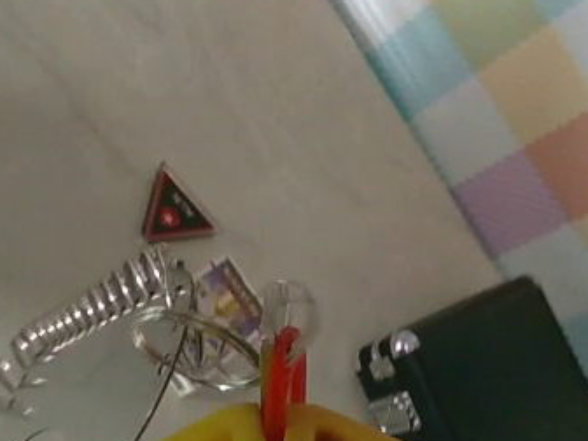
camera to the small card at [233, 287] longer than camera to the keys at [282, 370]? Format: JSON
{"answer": true}
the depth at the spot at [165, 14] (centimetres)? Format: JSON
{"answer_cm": 58}
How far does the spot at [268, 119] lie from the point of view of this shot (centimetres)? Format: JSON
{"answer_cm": 60}
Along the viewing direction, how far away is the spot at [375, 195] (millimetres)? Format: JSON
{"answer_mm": 647}
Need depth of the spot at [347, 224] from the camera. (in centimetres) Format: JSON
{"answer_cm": 61}
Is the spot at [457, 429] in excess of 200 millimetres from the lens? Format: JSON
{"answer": true}
